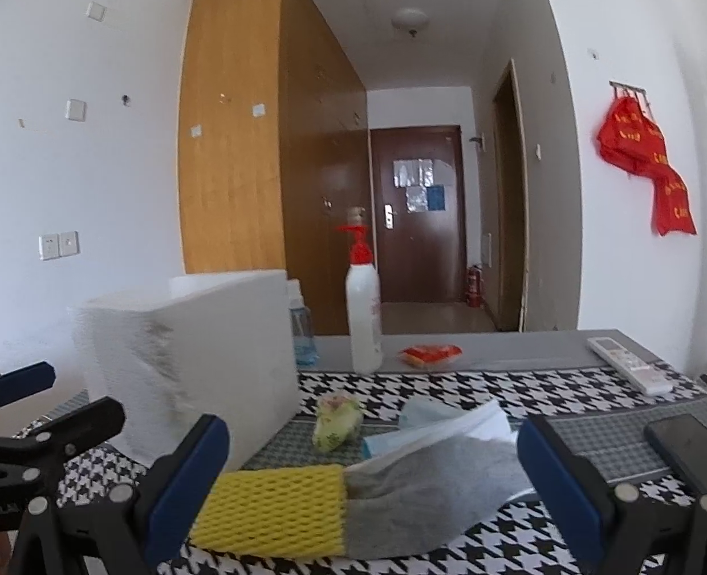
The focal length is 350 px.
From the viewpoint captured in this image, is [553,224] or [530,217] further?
[530,217]

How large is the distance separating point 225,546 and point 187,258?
67.24 inches

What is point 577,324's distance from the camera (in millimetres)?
1235

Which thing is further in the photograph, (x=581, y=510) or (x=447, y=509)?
(x=447, y=509)

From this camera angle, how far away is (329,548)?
0.556 feet

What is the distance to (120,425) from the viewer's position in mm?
127

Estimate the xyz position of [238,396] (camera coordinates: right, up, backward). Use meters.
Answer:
(-0.099, -0.091, -0.278)

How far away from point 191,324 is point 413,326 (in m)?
2.976

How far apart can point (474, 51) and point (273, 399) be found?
3.380 metres

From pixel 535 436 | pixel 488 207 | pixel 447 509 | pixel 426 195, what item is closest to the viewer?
pixel 535 436

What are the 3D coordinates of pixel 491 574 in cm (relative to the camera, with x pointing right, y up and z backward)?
(8.2, -17.2, -14.6)

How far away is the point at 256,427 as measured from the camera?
0.983 feet

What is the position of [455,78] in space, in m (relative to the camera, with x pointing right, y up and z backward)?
(1.076, 2.325, -3.233)

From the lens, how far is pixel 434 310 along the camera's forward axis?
3.663 meters

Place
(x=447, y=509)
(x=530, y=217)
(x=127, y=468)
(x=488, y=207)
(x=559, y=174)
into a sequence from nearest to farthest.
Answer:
(x=447, y=509), (x=127, y=468), (x=559, y=174), (x=530, y=217), (x=488, y=207)

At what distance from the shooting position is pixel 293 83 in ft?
5.179

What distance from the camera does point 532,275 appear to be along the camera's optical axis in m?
1.884

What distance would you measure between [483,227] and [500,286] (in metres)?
0.958

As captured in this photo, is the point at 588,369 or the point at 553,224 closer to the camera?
the point at 588,369

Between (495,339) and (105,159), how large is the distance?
4.985 ft

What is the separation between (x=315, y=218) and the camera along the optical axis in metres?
1.970

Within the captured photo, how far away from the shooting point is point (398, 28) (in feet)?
7.198

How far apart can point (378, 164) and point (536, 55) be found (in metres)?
2.567
